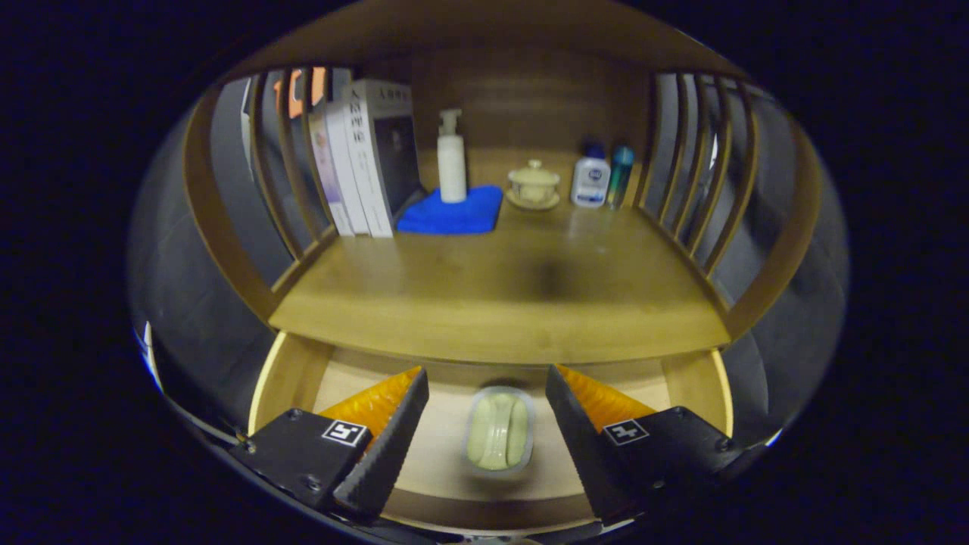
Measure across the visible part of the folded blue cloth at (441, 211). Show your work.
Actual span ≈ 14.2 cm
Opposite edges: (403, 213), (499, 208)
Span in pixels = sqrt((499 - 403)^2 + (213 - 208)^2) = 96 px
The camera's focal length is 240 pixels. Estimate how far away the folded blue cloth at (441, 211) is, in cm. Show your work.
Distance from the camera = focal length * actual span / span in pixels = 240 * 14.2 / 96 = 35.5 cm
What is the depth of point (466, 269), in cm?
26.1
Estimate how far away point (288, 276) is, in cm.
23.0
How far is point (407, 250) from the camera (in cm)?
29.4
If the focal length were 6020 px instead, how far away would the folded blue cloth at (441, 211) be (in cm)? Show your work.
Distance from the camera = focal length * actual span / span in pixels = 6020 * 14.2 / 96 = 890.5 cm
